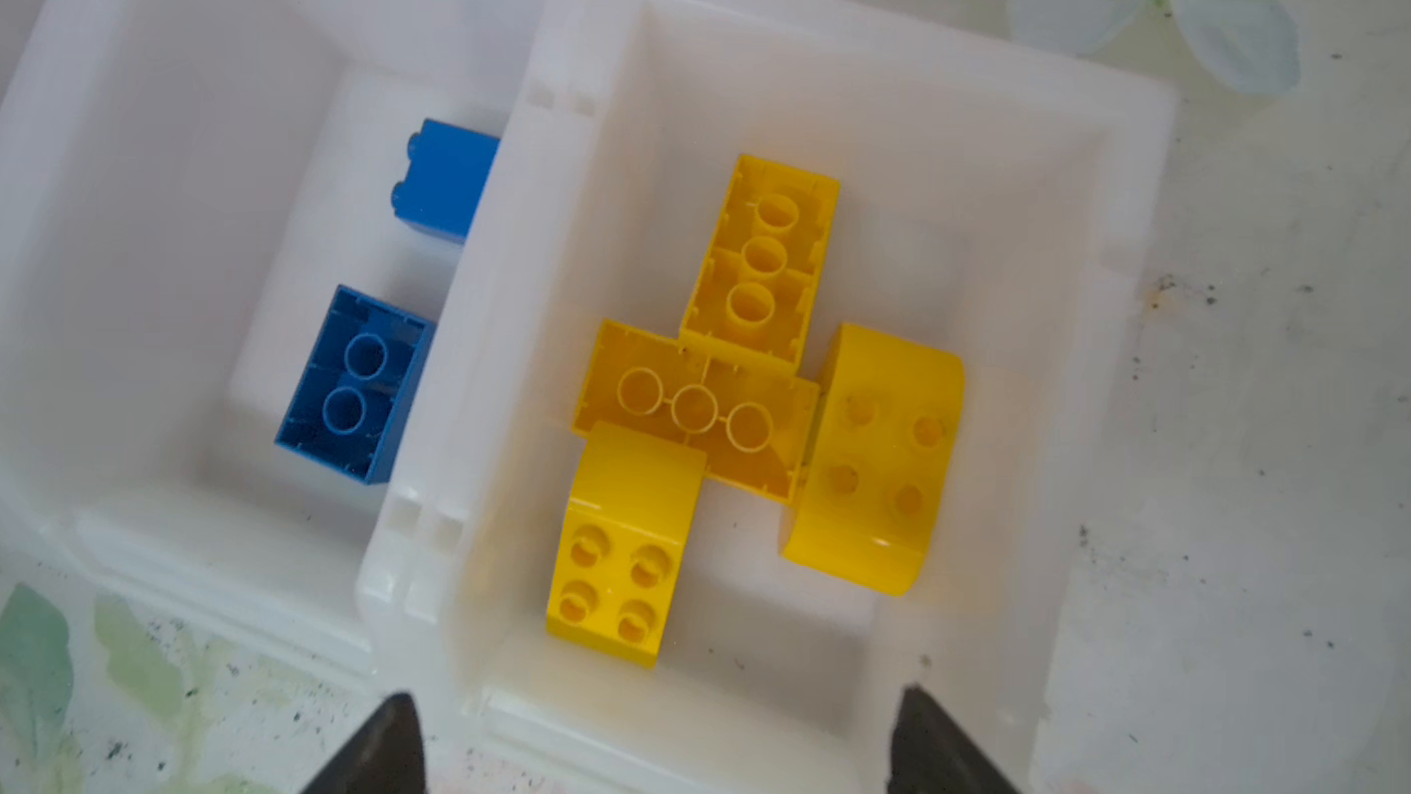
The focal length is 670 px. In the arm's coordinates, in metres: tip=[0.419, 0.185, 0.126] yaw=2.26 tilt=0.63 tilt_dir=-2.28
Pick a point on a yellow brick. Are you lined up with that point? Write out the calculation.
Yellow brick: pixel (751, 302)
Going straight down, the gripper lands at: (697, 578)
Offset right in the picture ≈ 0.017 m
Offset up in the picture ≈ 0.073 m
Picture right, in the arm's axes = (cos(yaw), sin(yaw)) = (cos(2.26), sin(2.26)) = (-0.636, 0.772)
Picture up, in the arm's axes = (-sin(yaw), cos(yaw)) = (-0.772, -0.636)
Move = offset right × picture right + offset up × picture up = 0.017 × (-0.636, 0.772) + 0.073 × (-0.772, -0.636) = (-0.067, -0.033) m
New position = tip + move = (0.419, 0.185) + (-0.067, -0.033) = (0.352, 0.152) m
Length of the move = √((-0.067)² + (-0.033)²) = 0.075 m
Lined up (within 0.02 m)? 0.075 ≥ 0.02, so no
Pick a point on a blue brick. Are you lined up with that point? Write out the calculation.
Blue brick: pixel (343, 427)
Going straight down, the gripper lands at: (697, 578)
Offset right in the picture ≈ -0.104 m
Offset up in the picture ≈ 0.043 m
Picture right, in the arm's axes = (cos(yaw), sin(yaw)) = (cos(2.26), sin(2.26)) = (-0.636, 0.772)
Picture up, in the arm's axes = (-sin(yaw), cos(yaw)) = (-0.772, -0.636)
Move = offset right × picture right + offset up × picture up = -0.104 × (-0.636, 0.772) + 0.043 × (-0.772, -0.636) = (0.033, -0.108) m
New position = tip + move = (0.419, 0.185) + (0.033, -0.108) = (0.452, 0.077) m
Length of the move = √(0.033² + (-0.108)²) = 0.113 m
Lined up (within 0.02 m)? 0.113 ≥ 0.02, so no
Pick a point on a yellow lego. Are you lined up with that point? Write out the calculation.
Yellow lego: pixel (637, 481)
Going straight down, the gripper lands at: (697, 578)
Offset right in the picture ≈ -0.012 m
Offset up in the picture ≈ 0.028 m
Picture right, in the arm's axes = (cos(yaw), sin(yaw)) = (cos(2.26), sin(2.26)) = (-0.636, 0.772)
Picture up, in the arm's axes = (-sin(yaw), cos(yaw)) = (-0.772, -0.636)
Move = offset right × picture right + offset up × picture up = -0.012 × (-0.636, 0.772) + 0.028 × (-0.772, -0.636) = (-0.014, -0.027) m
New position = tip + move = (0.419, 0.185) + (-0.014, -0.027) = (0.405, 0.158) m
Length of the move = √((-0.014)² + (-0.027)²) = 0.030 m
Lined up (within 0.02 m)? 0.030 ≥ 0.02, so no
